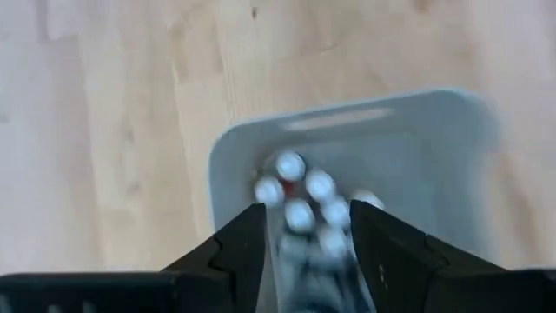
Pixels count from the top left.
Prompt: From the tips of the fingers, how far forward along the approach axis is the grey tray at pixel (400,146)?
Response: around 3.7 inches

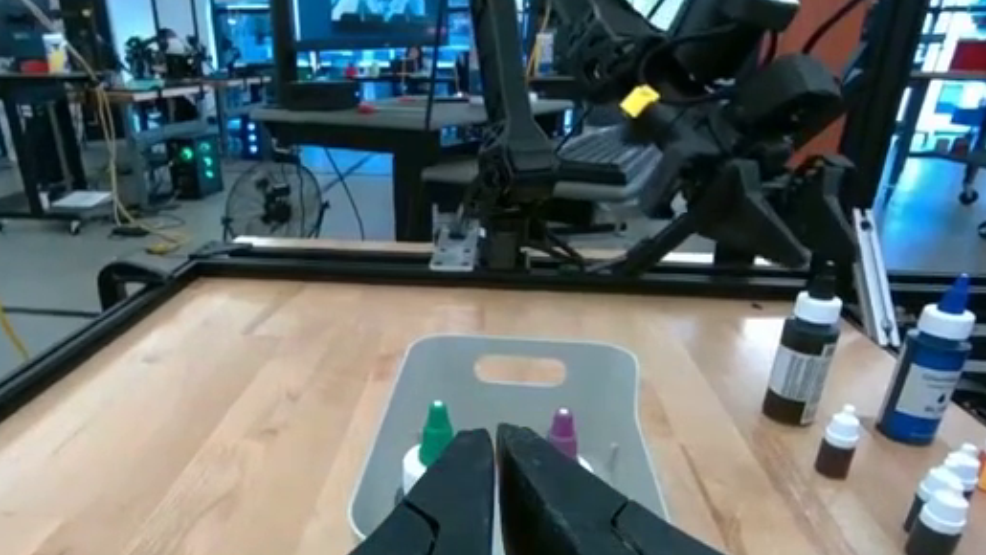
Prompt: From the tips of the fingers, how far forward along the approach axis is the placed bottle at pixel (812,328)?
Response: around 12.2 inches

